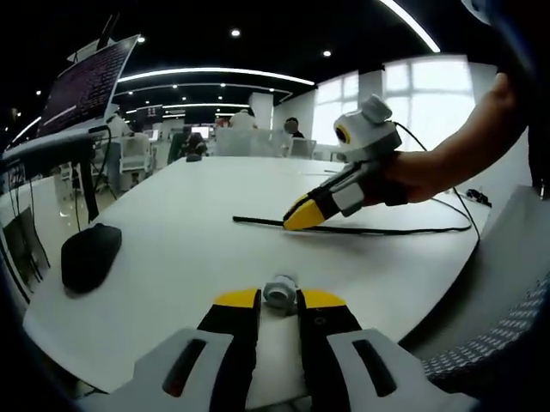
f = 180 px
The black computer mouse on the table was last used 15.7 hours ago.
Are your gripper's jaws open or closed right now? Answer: Slightly open
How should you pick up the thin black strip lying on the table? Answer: Pinch it gently across its narrow width and lift slowly, so it doesn't snag or pull on anything.
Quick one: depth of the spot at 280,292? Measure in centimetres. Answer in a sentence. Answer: Its depth is about 11.2 cm.
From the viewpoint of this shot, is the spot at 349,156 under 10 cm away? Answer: No
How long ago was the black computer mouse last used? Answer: 15.7 hours ago
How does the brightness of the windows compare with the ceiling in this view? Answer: The windows are bright and washed out, while the ceiling is very dark.
